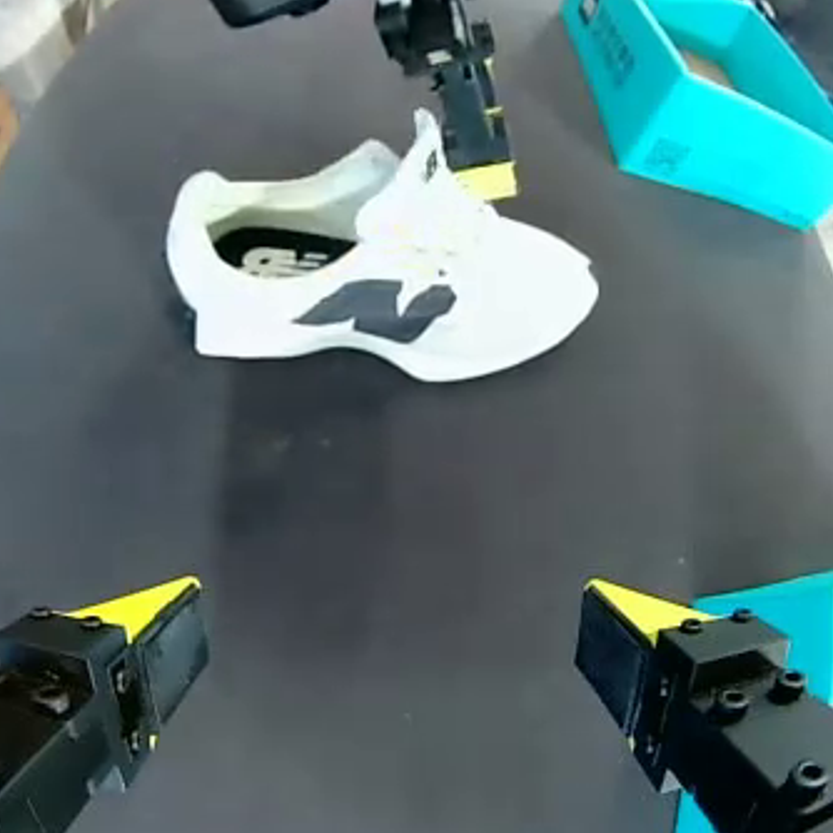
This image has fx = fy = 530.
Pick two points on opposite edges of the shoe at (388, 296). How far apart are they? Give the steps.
Actual size ~ 14.9 cm
Endpoints: (348, 156), (411, 374)
Apparent size = sqrt((411 - 348)**2 + (374 - 156)**2) = 227 px
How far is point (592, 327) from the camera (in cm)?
39.5
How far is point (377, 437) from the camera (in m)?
0.344
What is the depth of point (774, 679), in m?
0.058
